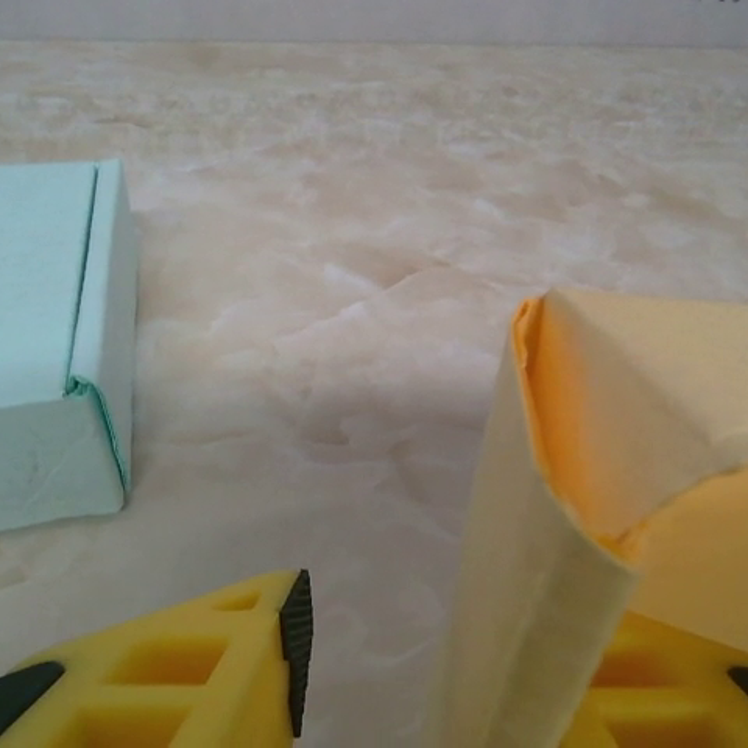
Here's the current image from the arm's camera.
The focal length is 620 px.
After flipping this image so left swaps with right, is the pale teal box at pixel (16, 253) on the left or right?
Right
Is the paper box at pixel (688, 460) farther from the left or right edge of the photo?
Left
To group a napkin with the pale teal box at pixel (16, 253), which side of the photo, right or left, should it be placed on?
Left
